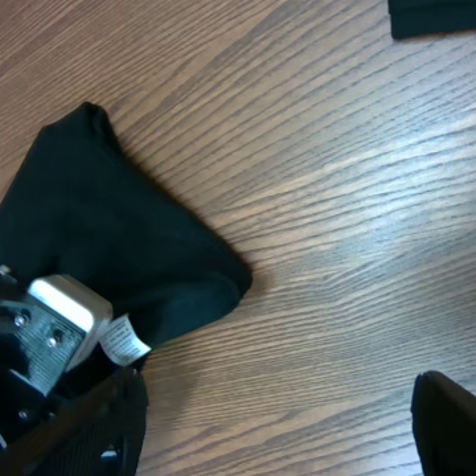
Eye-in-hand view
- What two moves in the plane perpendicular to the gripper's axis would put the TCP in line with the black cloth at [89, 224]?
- Move the gripper 163 mm to the left and 71 mm down.
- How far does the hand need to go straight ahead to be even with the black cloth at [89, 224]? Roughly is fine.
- About 264 mm, forward only.
